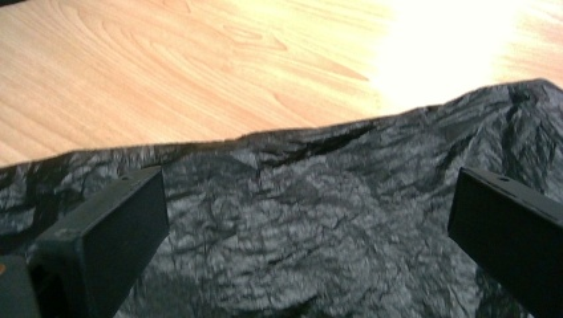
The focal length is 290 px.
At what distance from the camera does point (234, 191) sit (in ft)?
0.568

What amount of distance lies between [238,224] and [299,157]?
0.188ft

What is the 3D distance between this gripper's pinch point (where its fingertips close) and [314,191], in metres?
0.066

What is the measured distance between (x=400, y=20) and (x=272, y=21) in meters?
0.118

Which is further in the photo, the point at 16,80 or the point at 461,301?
the point at 16,80

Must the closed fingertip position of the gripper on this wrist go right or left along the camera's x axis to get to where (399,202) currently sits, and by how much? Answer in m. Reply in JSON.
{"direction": "right", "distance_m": 0.062}

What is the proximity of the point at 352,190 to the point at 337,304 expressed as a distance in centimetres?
6.5

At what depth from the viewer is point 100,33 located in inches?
9.44

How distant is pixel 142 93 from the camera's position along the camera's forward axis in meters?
0.208

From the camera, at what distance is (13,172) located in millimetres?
173

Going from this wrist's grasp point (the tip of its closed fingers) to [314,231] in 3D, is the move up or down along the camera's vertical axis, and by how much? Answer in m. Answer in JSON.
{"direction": "down", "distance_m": 0.035}

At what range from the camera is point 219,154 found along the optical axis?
0.185 meters

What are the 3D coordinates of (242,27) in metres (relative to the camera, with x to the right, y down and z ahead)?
(-0.034, -0.115, 0.251)

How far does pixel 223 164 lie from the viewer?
18.1 centimetres

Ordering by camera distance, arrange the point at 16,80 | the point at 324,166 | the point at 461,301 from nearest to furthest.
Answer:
the point at 461,301 → the point at 324,166 → the point at 16,80

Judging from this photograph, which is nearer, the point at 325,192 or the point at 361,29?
the point at 325,192

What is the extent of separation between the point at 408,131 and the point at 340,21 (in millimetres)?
127

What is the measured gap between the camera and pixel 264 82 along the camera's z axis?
0.218 meters

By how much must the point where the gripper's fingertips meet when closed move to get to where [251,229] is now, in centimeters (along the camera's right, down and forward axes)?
(-2.5, 3.4, 5.0)

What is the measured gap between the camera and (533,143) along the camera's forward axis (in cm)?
19.0

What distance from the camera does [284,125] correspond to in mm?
198

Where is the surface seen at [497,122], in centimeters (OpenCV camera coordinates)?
(15.0, -2.5, 19.9)

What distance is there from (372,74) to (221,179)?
14.3 centimetres

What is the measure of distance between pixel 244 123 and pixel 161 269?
102mm

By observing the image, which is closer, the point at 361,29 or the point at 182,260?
the point at 182,260

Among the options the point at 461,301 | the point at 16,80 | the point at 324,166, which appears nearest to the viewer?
the point at 461,301

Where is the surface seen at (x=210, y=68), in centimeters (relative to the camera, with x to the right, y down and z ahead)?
(-5.5, -7.0, 22.4)
